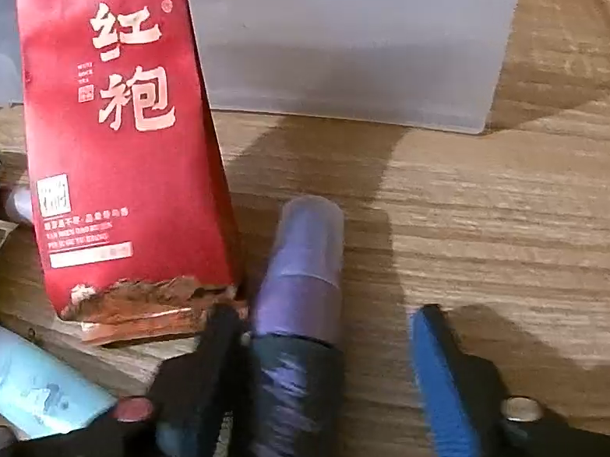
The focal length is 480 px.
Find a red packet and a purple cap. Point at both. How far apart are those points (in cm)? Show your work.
Red packet: at (134, 222), depth ≈ 11.5 cm
Purple cap: at (298, 296), depth ≈ 11.3 cm
Difference across the image ≈ 4.5 cm
Depth difference = 11.5 − 11.3 = 0.2 cm
Total distance = √(difference across the image² + depth difference²) = √(4.5² + 0.2²) = 4.5 cm
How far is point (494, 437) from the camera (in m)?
0.070
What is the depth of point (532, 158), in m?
0.163
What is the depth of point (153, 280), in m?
0.117
